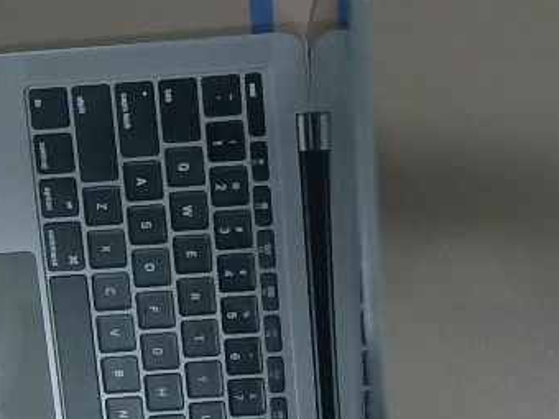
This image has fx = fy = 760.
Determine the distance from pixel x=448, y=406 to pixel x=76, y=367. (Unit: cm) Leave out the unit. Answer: 17.0
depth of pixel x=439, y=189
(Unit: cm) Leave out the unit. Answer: 33.3
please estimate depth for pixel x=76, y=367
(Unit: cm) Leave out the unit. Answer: 34.8
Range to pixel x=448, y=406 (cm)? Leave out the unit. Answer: 34.0
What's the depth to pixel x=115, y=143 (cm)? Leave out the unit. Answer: 34.0
